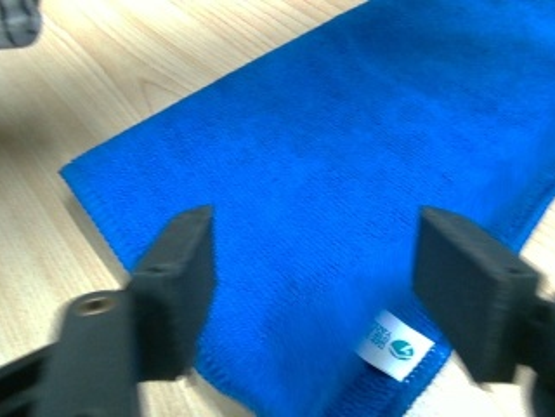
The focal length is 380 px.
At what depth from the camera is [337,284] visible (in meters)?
0.14

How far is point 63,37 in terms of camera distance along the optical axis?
0.771 feet

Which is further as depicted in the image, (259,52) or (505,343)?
(259,52)

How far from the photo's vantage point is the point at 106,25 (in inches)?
9.45

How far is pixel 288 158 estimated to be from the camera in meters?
0.17

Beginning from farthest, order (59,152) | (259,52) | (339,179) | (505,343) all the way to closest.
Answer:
(259,52), (59,152), (339,179), (505,343)

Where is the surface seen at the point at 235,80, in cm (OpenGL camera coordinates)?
(-2.2, 6.8, -20.1)

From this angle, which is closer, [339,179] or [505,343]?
[505,343]

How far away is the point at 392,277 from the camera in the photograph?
0.13 m

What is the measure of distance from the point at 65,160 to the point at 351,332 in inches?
6.08

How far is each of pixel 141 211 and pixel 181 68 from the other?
9.9 centimetres

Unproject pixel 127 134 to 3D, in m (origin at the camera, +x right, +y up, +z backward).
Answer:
(-0.071, 0.035, -0.180)

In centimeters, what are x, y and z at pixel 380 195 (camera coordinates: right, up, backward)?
(4.4, 0.6, -15.9)

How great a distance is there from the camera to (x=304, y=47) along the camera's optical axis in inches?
8.42

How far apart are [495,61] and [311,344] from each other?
0.613 feet

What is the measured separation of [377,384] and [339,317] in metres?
0.02

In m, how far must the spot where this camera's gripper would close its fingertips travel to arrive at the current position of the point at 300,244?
0.04

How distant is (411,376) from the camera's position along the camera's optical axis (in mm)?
121

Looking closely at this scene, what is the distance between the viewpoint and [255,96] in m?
0.19

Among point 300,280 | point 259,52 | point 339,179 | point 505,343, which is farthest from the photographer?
point 259,52

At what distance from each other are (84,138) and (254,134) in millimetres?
86

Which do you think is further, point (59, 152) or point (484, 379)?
point (59, 152)

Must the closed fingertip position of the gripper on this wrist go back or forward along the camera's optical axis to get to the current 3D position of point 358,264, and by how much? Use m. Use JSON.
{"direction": "forward", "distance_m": 0.024}

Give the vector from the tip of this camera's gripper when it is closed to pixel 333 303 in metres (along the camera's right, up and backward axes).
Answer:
(0.008, -0.025, -0.012)

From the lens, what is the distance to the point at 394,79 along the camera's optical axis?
0.20 meters

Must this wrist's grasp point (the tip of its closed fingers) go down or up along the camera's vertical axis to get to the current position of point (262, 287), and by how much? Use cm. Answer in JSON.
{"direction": "down", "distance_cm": 2.0}

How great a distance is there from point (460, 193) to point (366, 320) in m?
0.07
